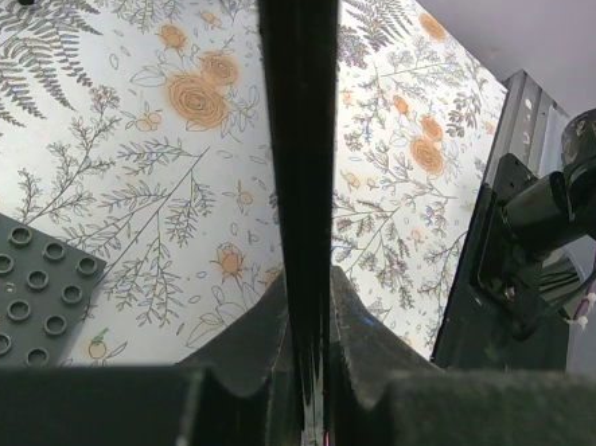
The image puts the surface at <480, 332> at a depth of 40.4 centimeters.
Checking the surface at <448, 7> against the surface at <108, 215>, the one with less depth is the surface at <108, 215>.
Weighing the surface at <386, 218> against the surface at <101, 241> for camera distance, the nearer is the surface at <101, 241>.
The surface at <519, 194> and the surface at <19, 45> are 40.7 centimeters apart.
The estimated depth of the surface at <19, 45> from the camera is 30.7 centimeters.
